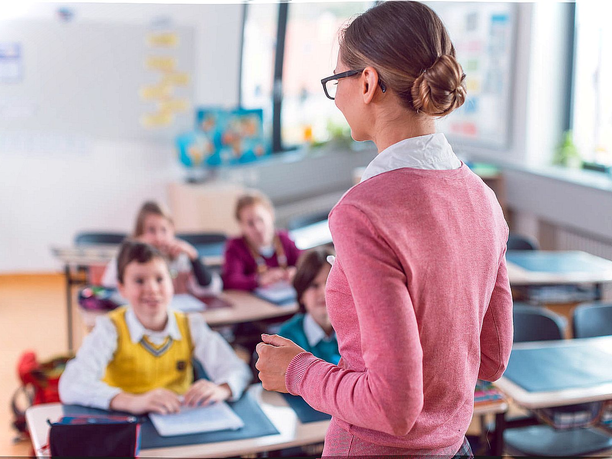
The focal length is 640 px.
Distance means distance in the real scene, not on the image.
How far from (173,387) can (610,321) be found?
186 cm

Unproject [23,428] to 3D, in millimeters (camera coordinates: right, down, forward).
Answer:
(-1328, 936, 3024)

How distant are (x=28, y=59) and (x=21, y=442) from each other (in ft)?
12.3

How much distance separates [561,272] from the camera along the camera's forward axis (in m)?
3.43

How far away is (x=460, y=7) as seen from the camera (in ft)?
18.0

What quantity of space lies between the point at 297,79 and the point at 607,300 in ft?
11.1

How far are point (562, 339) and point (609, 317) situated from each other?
0.97ft

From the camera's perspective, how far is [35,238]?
19.1ft

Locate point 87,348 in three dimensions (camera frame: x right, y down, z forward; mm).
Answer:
(-685, 375, 2021)

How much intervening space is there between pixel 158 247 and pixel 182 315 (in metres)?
1.18

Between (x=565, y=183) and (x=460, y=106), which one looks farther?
(x=565, y=183)

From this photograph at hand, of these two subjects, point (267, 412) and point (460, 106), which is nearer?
point (460, 106)

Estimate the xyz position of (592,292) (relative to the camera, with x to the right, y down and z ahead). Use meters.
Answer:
(1.61, 0.35, 3.59)

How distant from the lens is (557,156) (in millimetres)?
4925

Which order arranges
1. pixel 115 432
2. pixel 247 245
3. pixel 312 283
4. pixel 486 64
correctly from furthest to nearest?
1. pixel 486 64
2. pixel 247 245
3. pixel 312 283
4. pixel 115 432

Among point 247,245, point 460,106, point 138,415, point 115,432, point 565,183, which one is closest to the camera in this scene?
point 460,106

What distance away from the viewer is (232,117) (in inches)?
218

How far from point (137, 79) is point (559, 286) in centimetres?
404

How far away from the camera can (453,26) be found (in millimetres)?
5615

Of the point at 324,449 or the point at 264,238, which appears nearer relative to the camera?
the point at 324,449

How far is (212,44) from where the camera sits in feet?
19.2

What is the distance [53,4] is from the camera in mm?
5571

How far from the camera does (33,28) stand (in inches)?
218
